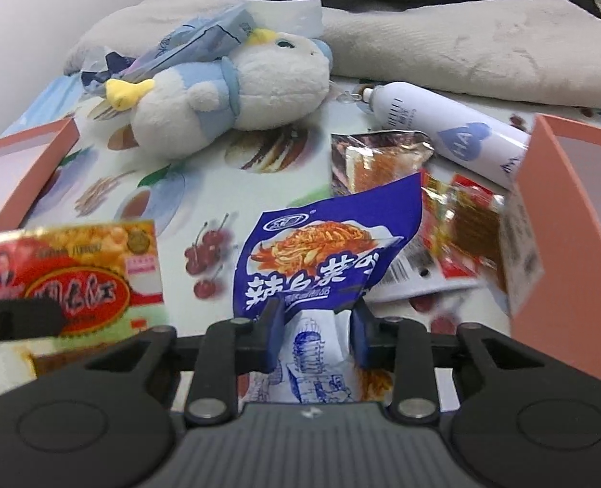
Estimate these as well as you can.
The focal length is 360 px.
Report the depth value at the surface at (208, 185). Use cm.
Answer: 34.5 cm
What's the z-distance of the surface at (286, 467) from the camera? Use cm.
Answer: 4.5 cm
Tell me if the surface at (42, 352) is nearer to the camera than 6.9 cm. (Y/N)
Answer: N
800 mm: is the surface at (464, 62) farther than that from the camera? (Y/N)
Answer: N
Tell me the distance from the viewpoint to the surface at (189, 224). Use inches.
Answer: 12.3 in
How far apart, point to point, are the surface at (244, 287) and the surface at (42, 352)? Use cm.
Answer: 11.0 cm
